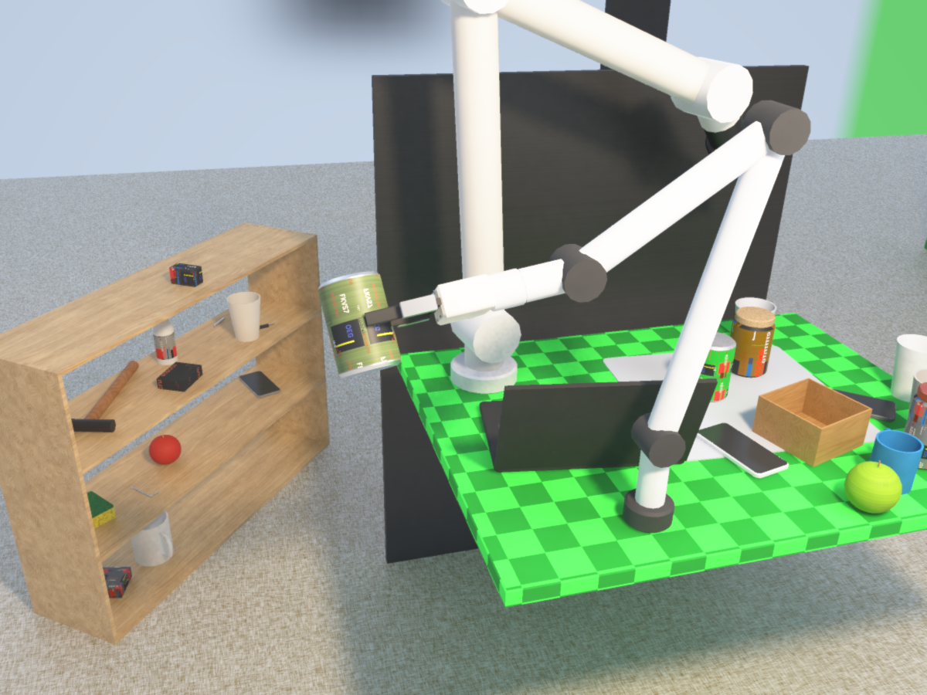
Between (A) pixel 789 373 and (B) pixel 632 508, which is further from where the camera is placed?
(A) pixel 789 373

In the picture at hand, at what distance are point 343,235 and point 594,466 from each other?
315.4cm

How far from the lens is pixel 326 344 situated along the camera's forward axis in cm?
317.5

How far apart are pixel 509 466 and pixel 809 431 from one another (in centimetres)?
47.9

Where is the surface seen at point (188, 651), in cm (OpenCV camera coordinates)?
(-58.3, 64.5, 182.2)

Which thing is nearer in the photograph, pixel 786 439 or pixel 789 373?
pixel 786 439

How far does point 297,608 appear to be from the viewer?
1943mm

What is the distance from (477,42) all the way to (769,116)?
49.8cm

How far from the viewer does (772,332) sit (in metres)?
1.599

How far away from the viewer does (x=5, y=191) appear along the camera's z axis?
4909 mm

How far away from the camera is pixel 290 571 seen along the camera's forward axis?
6.742ft

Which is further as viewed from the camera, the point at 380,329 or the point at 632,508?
the point at 632,508

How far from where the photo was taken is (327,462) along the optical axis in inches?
97.52

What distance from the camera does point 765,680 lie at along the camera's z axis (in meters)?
1.776

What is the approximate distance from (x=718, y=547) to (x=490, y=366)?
54.5 cm

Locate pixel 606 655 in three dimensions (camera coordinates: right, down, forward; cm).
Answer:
(30.6, 65.6, 183.2)

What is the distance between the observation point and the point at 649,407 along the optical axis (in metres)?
1.251
